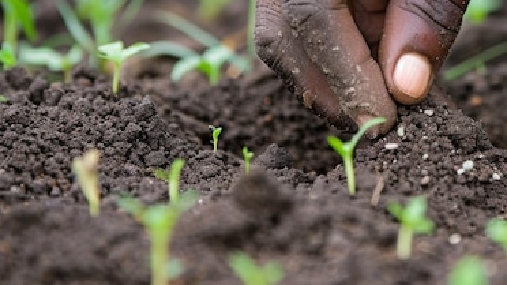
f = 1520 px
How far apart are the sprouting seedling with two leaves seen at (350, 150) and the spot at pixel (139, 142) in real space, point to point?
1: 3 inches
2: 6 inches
1: 3 inches
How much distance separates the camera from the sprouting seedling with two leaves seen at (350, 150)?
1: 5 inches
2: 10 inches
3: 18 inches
3: 18 inches
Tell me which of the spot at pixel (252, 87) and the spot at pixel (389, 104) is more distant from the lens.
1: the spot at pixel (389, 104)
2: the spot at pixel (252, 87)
2: the spot at pixel (252, 87)
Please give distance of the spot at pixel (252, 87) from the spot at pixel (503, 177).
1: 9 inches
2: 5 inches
2: 5 inches
